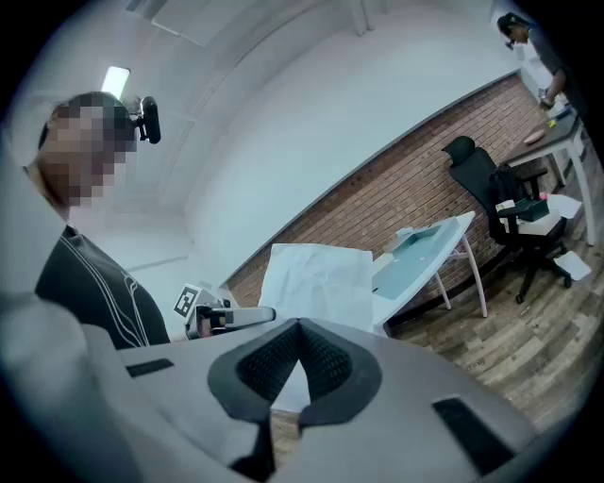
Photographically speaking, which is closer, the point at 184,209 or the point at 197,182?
the point at 197,182

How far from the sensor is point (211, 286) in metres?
1.893

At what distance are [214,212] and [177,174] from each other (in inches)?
34.54

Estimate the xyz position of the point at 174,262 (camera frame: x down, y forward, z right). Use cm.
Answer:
(28.7, 165.2, -186.4)

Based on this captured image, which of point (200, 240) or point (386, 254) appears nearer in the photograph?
point (386, 254)

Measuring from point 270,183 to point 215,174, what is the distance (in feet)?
3.137

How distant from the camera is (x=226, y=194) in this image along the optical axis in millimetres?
1565

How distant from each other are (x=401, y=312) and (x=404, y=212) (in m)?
0.888

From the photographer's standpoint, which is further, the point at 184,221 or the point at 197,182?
the point at 184,221

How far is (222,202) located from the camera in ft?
5.302

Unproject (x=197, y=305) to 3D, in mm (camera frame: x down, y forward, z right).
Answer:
(100, 188, -167)

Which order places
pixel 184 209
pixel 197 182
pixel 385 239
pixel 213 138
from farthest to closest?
pixel 184 209 → pixel 197 182 → pixel 213 138 → pixel 385 239

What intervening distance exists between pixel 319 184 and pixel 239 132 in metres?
1.265

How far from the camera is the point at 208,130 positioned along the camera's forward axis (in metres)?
1.329

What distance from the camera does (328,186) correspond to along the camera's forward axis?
1.095 m

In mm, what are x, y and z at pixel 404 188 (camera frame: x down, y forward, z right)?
(-442, 965, 820)

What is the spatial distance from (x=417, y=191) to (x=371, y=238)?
542 millimetres

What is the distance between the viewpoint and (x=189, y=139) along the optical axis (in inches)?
49.73

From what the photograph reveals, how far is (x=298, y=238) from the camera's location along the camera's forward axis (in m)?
1.414

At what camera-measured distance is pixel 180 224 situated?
6.644 ft

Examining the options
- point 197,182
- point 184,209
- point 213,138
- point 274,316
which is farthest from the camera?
point 184,209

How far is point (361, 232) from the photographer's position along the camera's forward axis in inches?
45.69

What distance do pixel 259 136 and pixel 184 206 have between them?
1.874 metres
